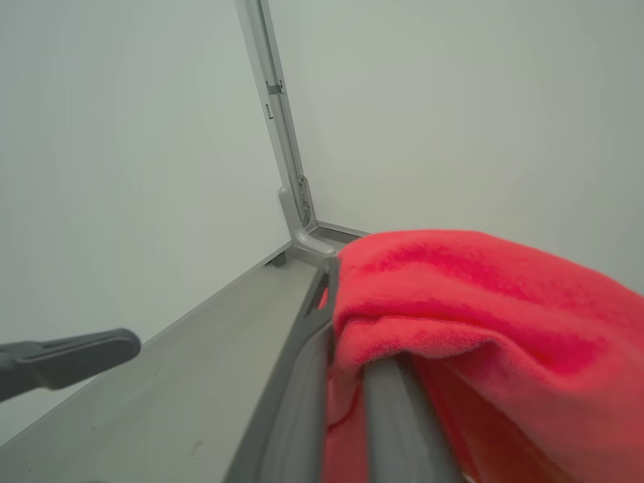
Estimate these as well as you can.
**Question:** what is distance of pixel (164,445) to the camera
Use mm. Tell me briefly.
**Answer:** 636 mm or so.

**Question:** Tell me which of pixel (582,164) and pixel (430,223) sits nearer to the lens. Tell me briefly.
**Answer:** Pixel (582,164) is nearer.

**Question:** So which is further, pixel (76,407) or pixel (585,101)? Tell me briefly.
**Answer:** Pixel (76,407) is the more distant one.

**Question:** Please estimate how far pixel (76,407) lies from pixel (430,223). Use mm. Tell me briefly.
**Answer:** I'd say 929 mm.

**Question:** distance camera pixel (226,100)
Use mm. Tell me briefly.
**Answer:** Looks like 735 mm.

**Question:** How far does pixel (31,328) lie from the point of view of this shot in mm? Tell me briefly.
**Answer:** Roughly 582 mm from the viewpoint.

**Question:** Estimate the real-world distance between pixel (164,445) and pixel (582,164). Use mm. Tell me briefly.
**Answer:** Around 936 mm.

